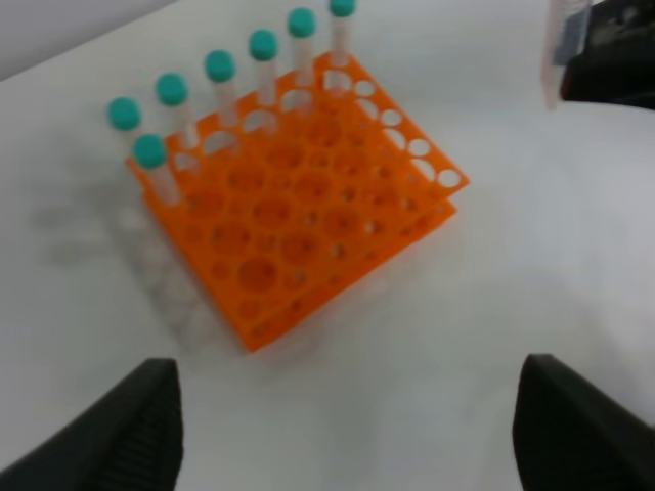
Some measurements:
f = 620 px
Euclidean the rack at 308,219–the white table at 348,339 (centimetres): 9.5
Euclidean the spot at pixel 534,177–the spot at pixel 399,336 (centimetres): 19.2
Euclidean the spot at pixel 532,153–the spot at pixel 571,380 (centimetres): 47.7
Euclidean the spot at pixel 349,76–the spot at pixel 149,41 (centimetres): 21.8
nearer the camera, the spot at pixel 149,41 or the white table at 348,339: white table at 348,339
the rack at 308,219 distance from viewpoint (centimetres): 46.1
